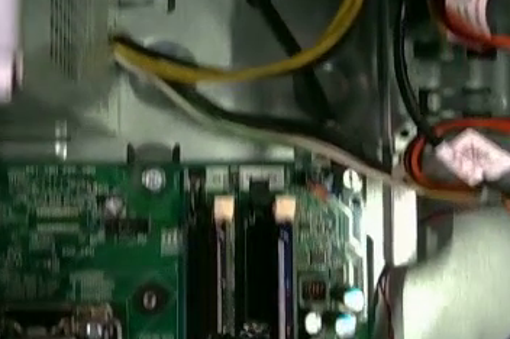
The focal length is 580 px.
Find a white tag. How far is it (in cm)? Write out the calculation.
Pixel: (471, 155)
Opposite edges: (449, 142), (500, 176)
Size in pixels = sqrt((500 - 449)^2 + (176 - 142)^2) = 61 px
Real size: about 1.4 cm
Depth = focal length * real size / size in pixels = 580 * 1.4 / 61 = 13.3 cm
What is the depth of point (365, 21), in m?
0.23
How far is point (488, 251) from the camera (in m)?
0.23
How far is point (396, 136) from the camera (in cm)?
22.1
